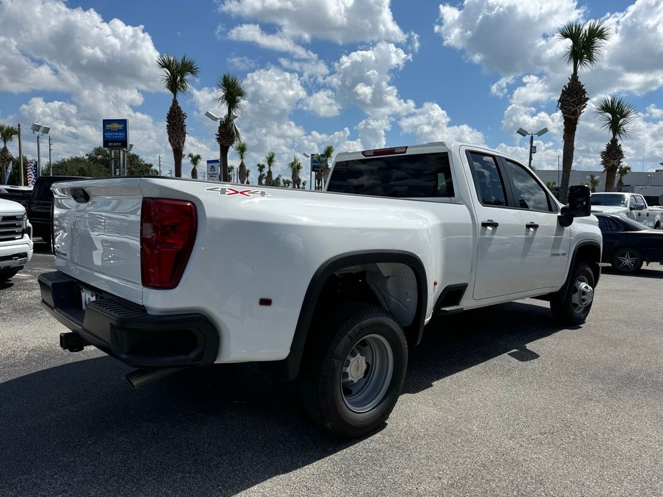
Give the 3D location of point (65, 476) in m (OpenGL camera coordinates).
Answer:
(-1.43, -1.22, -2.52)

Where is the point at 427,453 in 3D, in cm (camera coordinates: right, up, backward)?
(58, -125, -286)

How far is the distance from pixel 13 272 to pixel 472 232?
24.2 feet

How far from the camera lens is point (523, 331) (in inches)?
227

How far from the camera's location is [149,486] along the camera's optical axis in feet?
8.07

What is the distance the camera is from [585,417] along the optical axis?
3.39 m

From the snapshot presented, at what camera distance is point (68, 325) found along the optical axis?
2.95 metres

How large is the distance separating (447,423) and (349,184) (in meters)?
2.61

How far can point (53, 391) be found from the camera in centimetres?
364

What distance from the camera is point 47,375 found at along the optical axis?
397 centimetres

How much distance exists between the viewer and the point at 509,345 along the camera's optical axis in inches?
202

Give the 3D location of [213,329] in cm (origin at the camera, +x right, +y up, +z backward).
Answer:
(-59, -40, -234)

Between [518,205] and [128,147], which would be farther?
[128,147]

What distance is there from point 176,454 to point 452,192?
2.92 metres

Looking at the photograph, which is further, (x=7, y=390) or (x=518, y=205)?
(x=518, y=205)

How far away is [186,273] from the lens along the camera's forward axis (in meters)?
2.26

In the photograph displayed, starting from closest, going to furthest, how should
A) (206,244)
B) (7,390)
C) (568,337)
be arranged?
(206,244) → (7,390) → (568,337)

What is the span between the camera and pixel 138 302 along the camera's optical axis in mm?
2373

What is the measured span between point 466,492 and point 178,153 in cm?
2158

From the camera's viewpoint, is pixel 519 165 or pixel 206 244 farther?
pixel 519 165

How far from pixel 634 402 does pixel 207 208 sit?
357 cm

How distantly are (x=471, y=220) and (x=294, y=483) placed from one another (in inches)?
96.7

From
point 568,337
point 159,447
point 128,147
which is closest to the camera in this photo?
point 159,447
